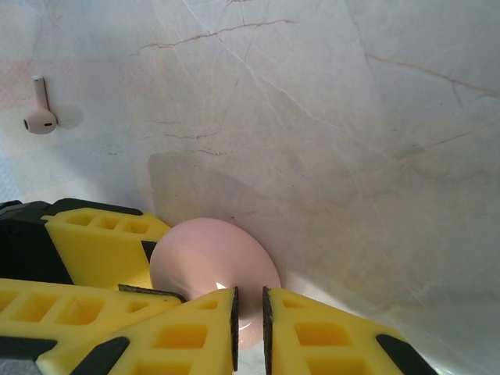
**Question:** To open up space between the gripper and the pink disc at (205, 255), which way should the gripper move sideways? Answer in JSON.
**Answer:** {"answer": "right"}

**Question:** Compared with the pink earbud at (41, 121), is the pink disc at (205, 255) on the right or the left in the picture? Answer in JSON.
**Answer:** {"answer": "right"}

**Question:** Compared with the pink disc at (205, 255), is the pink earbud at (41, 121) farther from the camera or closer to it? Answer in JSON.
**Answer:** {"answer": "farther"}

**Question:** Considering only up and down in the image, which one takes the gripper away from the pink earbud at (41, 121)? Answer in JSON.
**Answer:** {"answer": "down"}

